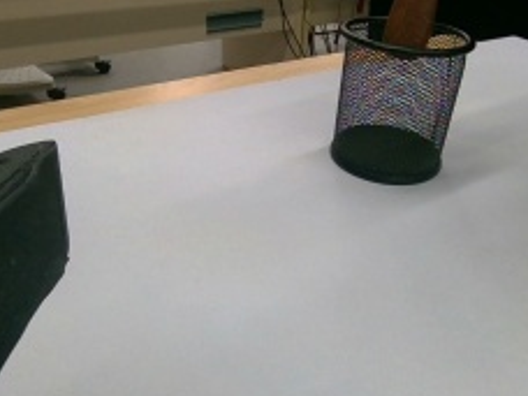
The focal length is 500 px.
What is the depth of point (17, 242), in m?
0.07
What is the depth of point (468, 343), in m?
0.23
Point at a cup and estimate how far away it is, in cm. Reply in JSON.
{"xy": [401, 82], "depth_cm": 32.0}
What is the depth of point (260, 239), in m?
0.29
